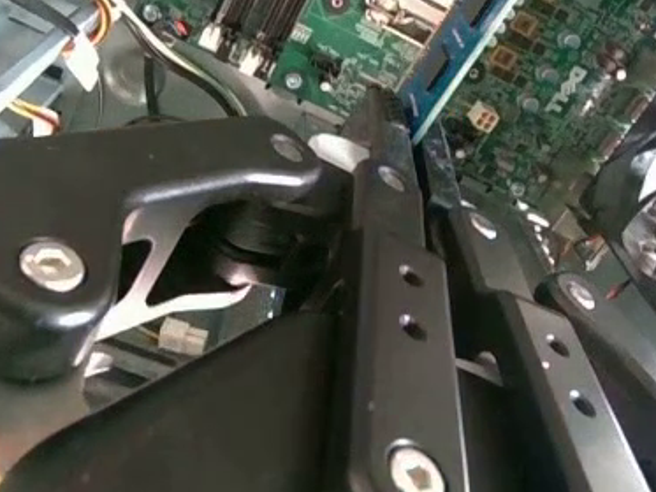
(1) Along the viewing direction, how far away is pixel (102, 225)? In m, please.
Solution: 0.083 meters
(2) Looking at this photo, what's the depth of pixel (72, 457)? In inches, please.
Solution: 2.5 inches
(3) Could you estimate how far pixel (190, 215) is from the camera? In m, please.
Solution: 0.101 meters
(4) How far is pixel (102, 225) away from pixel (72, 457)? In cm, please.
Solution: 3.0 centimeters
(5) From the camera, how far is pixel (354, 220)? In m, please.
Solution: 0.111 meters
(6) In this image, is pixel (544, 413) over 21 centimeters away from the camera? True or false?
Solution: false
